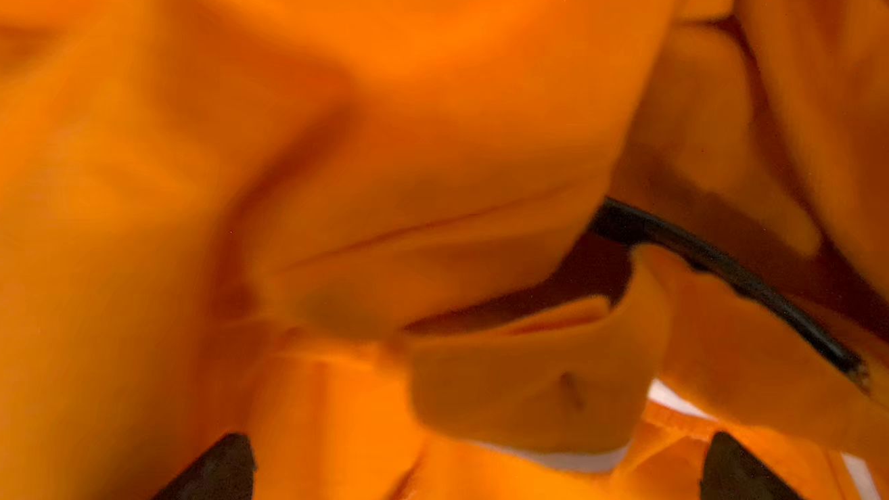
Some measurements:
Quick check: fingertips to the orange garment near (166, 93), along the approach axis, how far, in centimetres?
0.9
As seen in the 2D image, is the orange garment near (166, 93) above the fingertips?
yes
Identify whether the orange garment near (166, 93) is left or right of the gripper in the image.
left
